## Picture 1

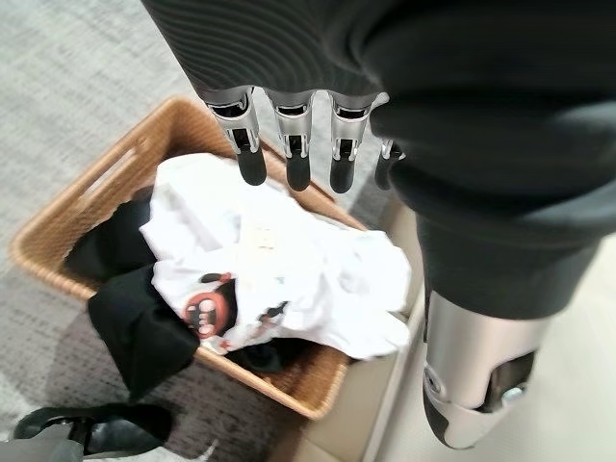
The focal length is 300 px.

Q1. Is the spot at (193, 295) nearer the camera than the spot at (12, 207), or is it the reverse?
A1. spot at (193, 295)

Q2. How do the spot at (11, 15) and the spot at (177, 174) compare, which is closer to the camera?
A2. spot at (177, 174)

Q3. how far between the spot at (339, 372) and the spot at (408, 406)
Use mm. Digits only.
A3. 95

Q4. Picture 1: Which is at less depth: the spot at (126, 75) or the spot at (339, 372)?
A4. spot at (339, 372)

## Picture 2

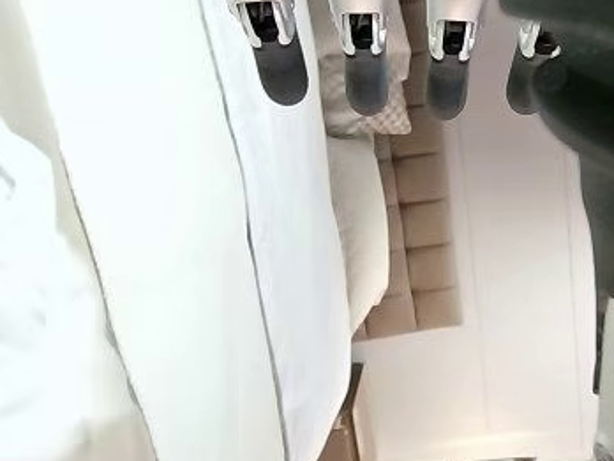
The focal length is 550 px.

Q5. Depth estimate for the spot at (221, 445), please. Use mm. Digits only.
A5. 843

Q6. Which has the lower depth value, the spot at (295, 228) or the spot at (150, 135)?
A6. spot at (150, 135)

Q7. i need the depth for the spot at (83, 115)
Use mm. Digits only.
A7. 604

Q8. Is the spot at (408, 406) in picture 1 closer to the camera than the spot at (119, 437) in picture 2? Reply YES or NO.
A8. YES.

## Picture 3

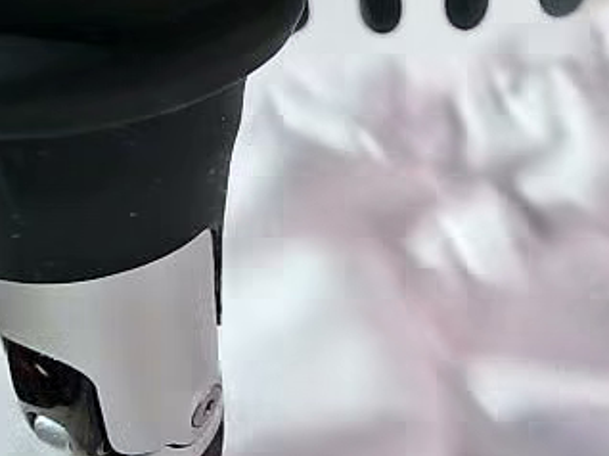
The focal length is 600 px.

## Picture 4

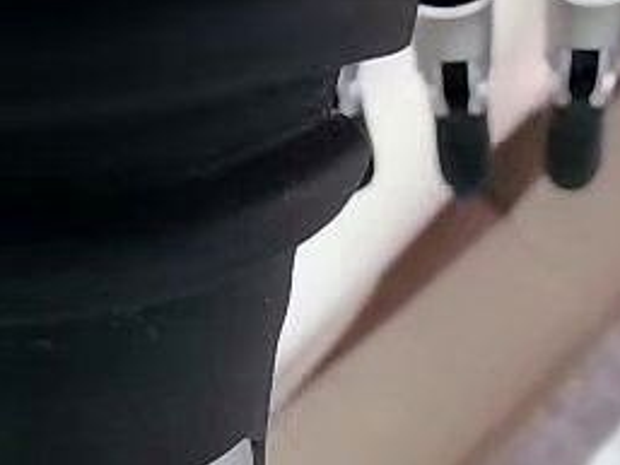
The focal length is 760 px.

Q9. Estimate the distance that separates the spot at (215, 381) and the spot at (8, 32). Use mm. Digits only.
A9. 29

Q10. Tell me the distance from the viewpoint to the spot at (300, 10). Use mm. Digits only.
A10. 60

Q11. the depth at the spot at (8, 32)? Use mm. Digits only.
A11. 49

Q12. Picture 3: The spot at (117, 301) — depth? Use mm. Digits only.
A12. 69

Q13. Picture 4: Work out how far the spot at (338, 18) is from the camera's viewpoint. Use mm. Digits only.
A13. 64

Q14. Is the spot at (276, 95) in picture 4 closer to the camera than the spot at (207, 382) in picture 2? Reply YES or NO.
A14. YES.

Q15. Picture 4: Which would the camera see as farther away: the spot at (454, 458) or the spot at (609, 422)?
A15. spot at (609, 422)

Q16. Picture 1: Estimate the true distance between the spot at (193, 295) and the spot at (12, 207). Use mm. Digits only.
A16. 417

